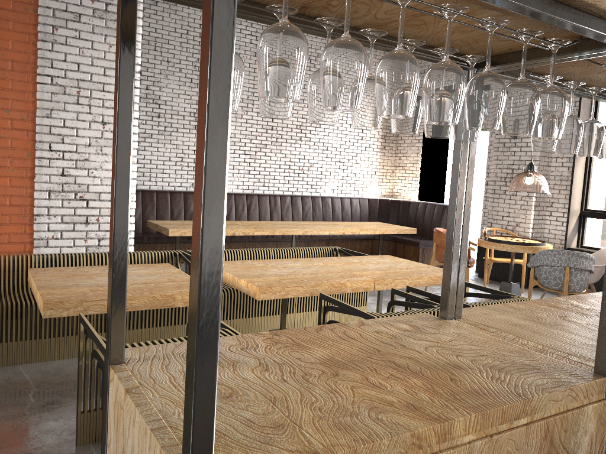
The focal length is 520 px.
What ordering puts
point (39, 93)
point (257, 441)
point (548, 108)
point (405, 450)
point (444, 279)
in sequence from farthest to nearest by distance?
point (39, 93) → point (444, 279) → point (548, 108) → point (405, 450) → point (257, 441)

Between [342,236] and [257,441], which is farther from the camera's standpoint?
[342,236]

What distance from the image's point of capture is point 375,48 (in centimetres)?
160

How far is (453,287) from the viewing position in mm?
1911

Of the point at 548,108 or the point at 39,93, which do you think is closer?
the point at 548,108

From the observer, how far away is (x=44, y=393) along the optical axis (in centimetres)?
342

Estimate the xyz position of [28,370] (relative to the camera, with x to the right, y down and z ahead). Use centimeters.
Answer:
(-198, 111, 379)

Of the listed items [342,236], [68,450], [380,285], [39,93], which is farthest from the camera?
[342,236]

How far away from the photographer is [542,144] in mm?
1899

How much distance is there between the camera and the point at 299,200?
9.43 metres

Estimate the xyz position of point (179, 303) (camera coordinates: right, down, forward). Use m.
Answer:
(-0.76, 0.54, 3.23)

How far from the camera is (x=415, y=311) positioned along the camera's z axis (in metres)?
3.30

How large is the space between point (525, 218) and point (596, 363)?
7119 mm

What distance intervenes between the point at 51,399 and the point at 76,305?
0.87m

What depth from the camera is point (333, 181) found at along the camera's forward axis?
33.9 ft

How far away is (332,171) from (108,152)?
609cm

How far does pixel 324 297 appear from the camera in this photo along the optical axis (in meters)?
3.60

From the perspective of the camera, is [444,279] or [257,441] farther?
[444,279]

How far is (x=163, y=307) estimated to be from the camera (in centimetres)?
319

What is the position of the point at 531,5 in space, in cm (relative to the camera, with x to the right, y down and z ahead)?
(50, -47, 116)

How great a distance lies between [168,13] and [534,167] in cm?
595

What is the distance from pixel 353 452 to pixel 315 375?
349 mm

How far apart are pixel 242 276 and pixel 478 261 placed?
640 centimetres
